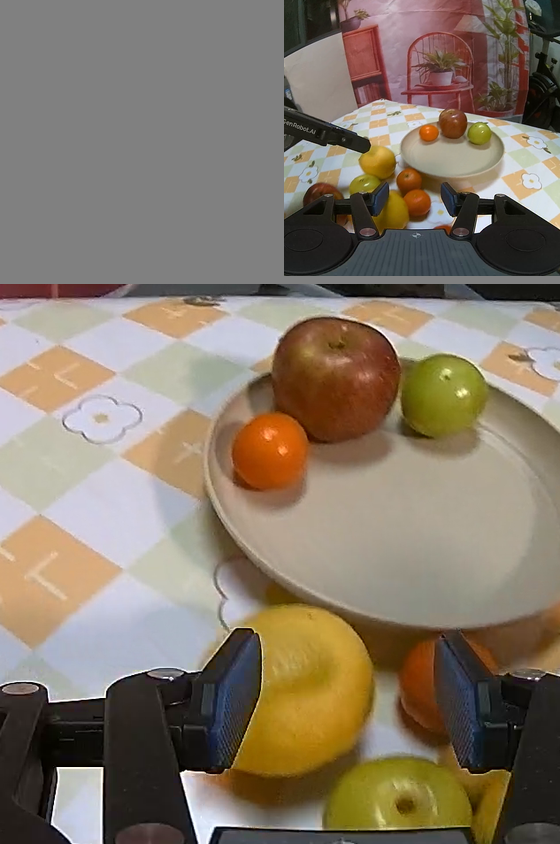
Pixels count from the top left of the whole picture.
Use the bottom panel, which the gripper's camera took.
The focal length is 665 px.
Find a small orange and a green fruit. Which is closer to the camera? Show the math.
Small orange: at (269, 451), depth ~ 30.2 cm
Green fruit: at (445, 397), depth ~ 35.0 cm
Comparison: 30.2 < 35.0
Closer to the camera: small orange
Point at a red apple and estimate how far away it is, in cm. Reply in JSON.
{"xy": [336, 376], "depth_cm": 31.8}
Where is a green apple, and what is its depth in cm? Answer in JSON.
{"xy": [399, 795], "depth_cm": 18.2}
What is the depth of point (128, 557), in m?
0.28
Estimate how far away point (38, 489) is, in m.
0.30
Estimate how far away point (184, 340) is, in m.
0.42
